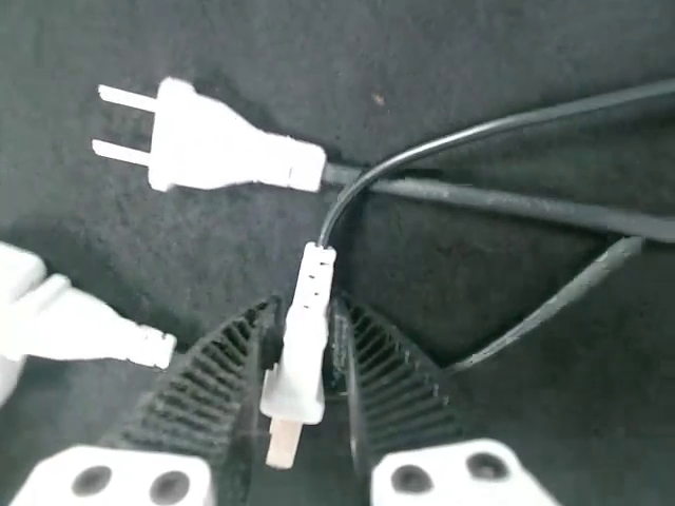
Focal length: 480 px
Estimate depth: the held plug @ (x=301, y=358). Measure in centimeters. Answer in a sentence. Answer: Measured from the camera, the held plug @ (x=301, y=358) is 11.9 cm away.
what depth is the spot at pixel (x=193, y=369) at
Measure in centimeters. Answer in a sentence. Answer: The distance from the camera to the spot at pixel (x=193, y=369) is 10.0 cm.
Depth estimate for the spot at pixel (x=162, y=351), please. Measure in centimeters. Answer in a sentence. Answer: The spot at pixel (x=162, y=351) has a depth from the camera of 13.4 cm.
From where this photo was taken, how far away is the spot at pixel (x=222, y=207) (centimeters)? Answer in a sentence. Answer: In this image, the depth of the spot at pixel (x=222, y=207) is roughly 12.7 cm.
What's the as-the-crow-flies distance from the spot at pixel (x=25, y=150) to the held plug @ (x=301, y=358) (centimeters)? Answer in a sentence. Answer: The segment joining the spot at pixel (x=25, y=150) and the held plug @ (x=301, y=358) has a length of 9.4 cm.
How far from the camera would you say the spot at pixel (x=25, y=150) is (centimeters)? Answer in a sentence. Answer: The z-distance from the camera to the spot at pixel (x=25, y=150) is 13.1 cm.
